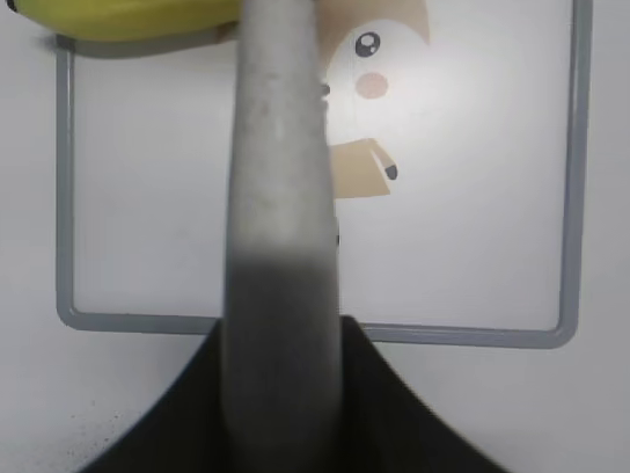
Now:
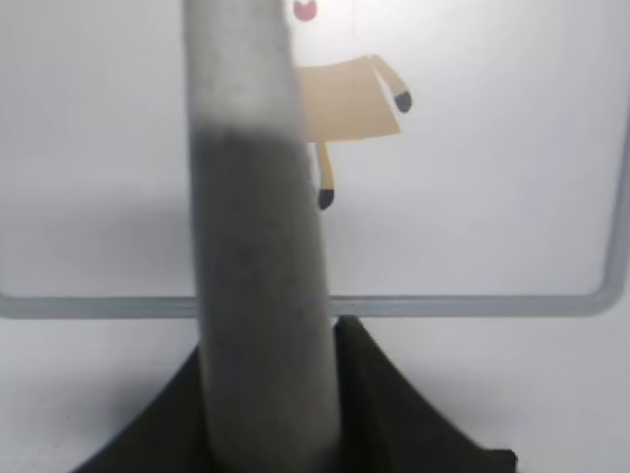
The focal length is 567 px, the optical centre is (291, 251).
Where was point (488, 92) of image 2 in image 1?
[455, 167]
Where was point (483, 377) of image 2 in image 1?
[460, 399]
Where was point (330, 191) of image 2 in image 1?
[338, 235]
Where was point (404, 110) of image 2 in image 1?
[392, 178]
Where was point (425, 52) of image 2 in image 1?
[408, 137]
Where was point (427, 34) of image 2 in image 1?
[409, 124]
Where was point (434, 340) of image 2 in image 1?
[419, 365]
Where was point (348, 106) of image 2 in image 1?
[350, 173]
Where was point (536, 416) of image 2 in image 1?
[507, 437]
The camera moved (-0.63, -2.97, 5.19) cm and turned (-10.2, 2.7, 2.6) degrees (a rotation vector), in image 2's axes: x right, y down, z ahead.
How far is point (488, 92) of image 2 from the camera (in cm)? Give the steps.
Same point in image 1: (455, 167)
Lens distortion: small
Without the rotation = (455, 167) rotated by (10.2, -2.7, -2.6) degrees = (427, 55)
Shift in x = 427 - 488 = -61 px
Pixels from centre = 427 - 291 = 136 px
Depth = (focal length · move right - pixels from centre · move ahead) / shift = (567 · (-0.63) - 136 · 5.19) / (-61) = (-357.21 - 705.84) / (-61) = -1063.05 / (-61) = 17.4 cm
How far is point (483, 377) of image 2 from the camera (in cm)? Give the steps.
Same point in image 1: (460, 399)
Lens distortion: small
Without the rotation = (460, 399) rotated by (10.2, -2.7, -2.6) degrees = (431, 287)
Shift in y = 287 - 377 = -90 px
Pixels from centre = 287 - 251 = 36 px
Depth = (focal length · move down - pixels from centre · move ahead) / shift = (567 · (-2.97) - 36 · 5.19) / (-90) = (-1683.99 - 186.84) / (-90) = -1870.83 / (-90) = 20.8 cm
